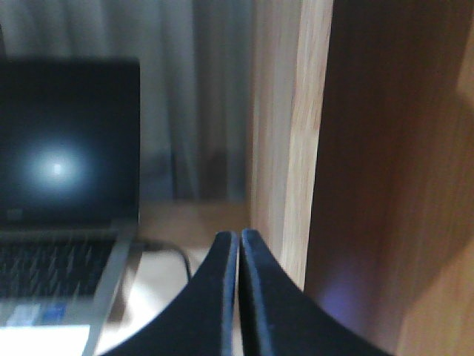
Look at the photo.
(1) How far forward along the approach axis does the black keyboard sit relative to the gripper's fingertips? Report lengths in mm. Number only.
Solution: 211
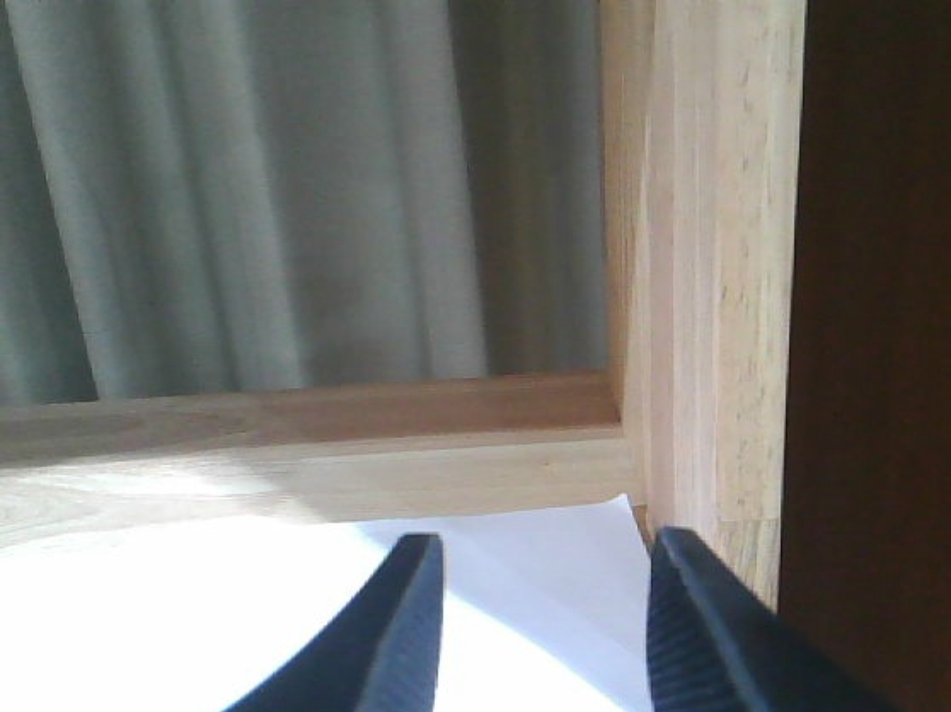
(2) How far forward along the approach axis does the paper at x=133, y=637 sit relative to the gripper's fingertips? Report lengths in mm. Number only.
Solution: 137
